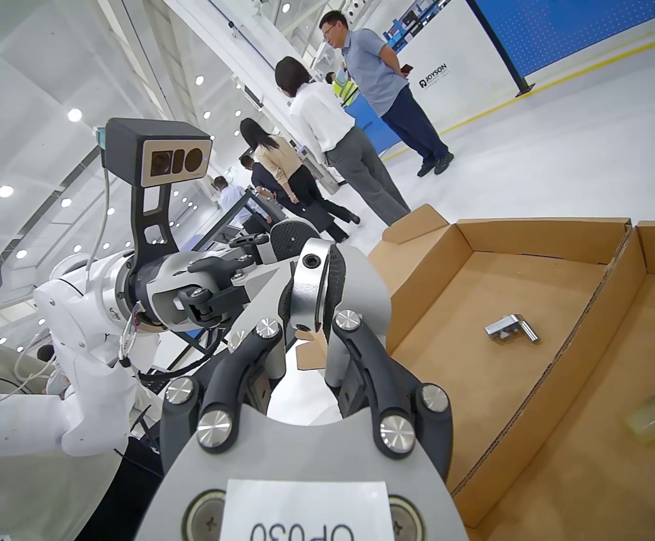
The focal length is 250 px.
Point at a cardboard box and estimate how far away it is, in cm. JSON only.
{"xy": [453, 281], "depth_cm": 40.6}
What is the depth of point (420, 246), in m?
0.452
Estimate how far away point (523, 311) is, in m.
0.292
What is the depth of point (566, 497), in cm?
16.7
